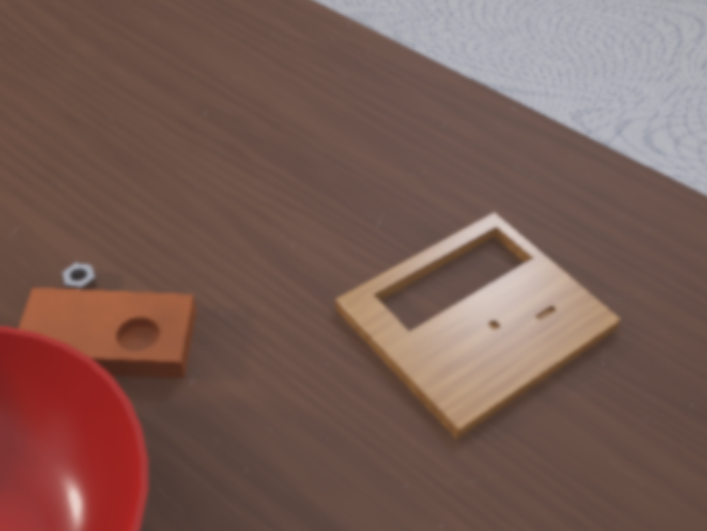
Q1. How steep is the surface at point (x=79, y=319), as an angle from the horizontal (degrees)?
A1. 0

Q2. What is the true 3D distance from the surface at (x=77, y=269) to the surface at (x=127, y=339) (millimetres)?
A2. 62

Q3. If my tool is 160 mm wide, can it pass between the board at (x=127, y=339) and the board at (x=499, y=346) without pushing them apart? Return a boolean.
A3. False

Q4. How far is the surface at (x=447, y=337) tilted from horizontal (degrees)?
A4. 0

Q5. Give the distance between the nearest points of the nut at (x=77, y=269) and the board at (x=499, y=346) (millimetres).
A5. 140

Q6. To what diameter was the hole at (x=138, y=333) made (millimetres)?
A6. 23

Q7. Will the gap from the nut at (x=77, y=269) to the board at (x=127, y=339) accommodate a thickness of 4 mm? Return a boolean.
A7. True

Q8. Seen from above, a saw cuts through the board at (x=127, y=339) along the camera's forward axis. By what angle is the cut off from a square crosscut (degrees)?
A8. 1

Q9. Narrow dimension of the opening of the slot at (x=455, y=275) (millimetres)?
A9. 33

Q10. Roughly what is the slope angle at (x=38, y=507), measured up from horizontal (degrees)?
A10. 4

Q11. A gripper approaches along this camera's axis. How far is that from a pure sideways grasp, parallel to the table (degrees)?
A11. 48

